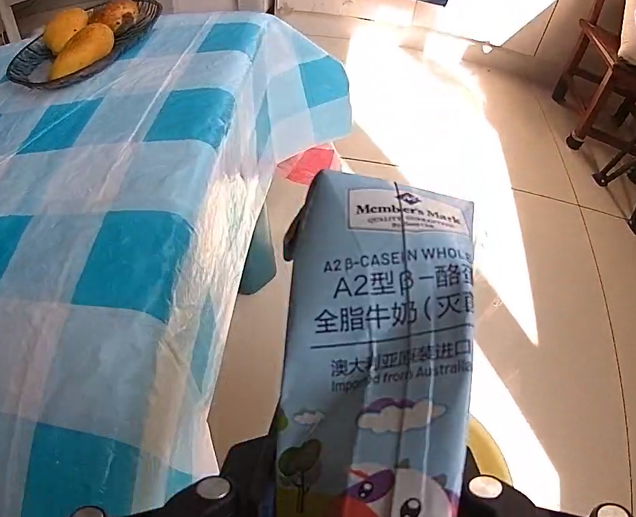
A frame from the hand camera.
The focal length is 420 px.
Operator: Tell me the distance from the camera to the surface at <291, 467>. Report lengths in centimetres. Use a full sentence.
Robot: From the lens, the surface at <291, 467> is about 7.3 cm away.
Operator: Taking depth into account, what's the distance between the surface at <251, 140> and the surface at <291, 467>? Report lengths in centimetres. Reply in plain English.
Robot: Straight-line distance, the surface at <251, 140> to the surface at <291, 467>: 29.8 cm.
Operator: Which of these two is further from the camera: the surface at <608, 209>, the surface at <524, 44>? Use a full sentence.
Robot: Between the surface at <608, 209> and the surface at <524, 44>, the greater distance from the camera belongs to the surface at <524, 44>.
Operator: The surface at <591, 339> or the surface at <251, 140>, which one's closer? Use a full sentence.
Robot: Of the surface at <251, 140> and the surface at <591, 339>, the one in front from the camera's view is the surface at <251, 140>.
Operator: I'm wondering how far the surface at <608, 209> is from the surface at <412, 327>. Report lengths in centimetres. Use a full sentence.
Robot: Taking depth into account, the surface at <412, 327> and the surface at <608, 209> are 102.9 cm apart.
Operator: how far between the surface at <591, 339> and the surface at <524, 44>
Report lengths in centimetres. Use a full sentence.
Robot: The actual distance between the surface at <591, 339> and the surface at <524, 44> is close to 90.3 cm.
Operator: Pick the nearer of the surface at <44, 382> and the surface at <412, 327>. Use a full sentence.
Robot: Looking at the surface at <44, 382> and the surface at <412, 327>, the camera sits closer to the surface at <412, 327>.
